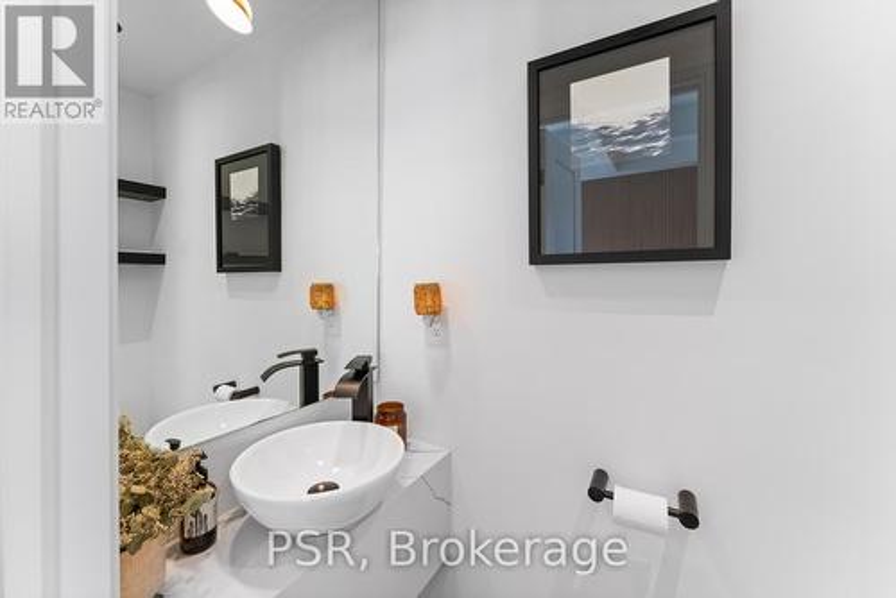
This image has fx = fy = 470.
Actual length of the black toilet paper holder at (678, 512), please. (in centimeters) I make the black toilet paper holder at (678, 512) about 18.6 cm.
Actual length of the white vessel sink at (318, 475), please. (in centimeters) I make the white vessel sink at (318, 475) about 31.7 cm.
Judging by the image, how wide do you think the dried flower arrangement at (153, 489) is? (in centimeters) Somewhere near 16.0 cm.
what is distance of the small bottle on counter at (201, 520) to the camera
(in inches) About 29.1 in from the camera.
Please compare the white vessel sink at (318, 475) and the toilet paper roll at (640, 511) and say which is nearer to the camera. I'd say the toilet paper roll.
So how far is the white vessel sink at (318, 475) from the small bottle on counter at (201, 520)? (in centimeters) ~23.4 cm
